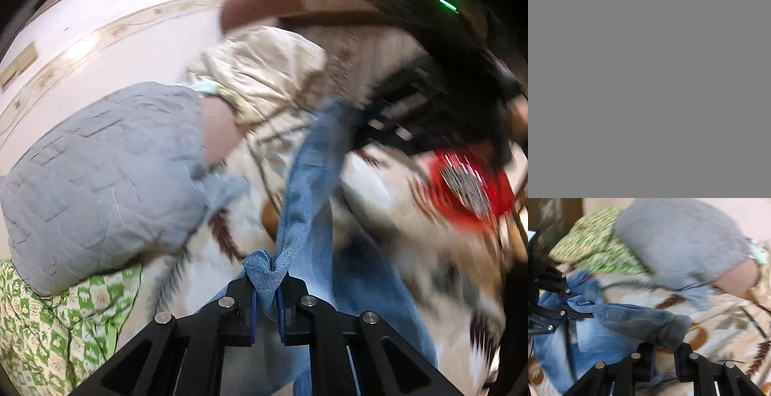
Question: Is point x=678, y=395 farther from the camera than the leaf-patterned bed cover @ x=728, y=339?
a: No b: Yes
Answer: a

Question: What distance is point x=667, y=252 from the camera at?
a: 34.7 cm b: 59.8 cm
Answer: a

Question: Checking: how far is point x=720, y=353 from the leaf-patterned bed cover @ x=728, y=339?
a: 1.8 cm b: 3.2 cm c: 5.6 cm d: 9.7 cm
Answer: c

Question: Which is nearest the camera out of point x=605, y=281 and point x=661, y=282?
a: point x=661, y=282 b: point x=605, y=281
Answer: a

Question: Report the depth value at point x=720, y=353.
a: 22.6 cm b: 44.2 cm
Answer: a

Question: Would point x=569, y=279 be more than 70 cm from the camera in this shot?
a: No b: Yes
Answer: a

